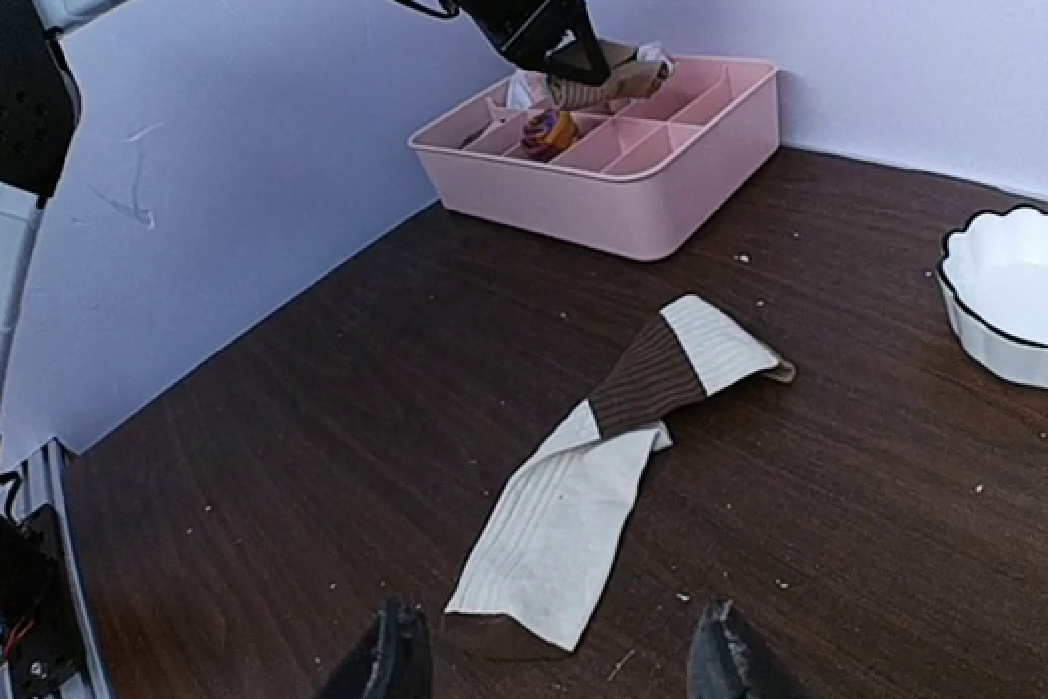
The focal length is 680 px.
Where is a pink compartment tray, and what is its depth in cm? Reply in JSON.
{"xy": [697, 149], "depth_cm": 49.3}
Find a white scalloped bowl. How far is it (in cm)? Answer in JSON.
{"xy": [1045, 288], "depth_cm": 35.1}
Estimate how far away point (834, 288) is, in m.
0.434
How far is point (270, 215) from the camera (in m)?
0.659
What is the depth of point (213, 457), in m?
0.468
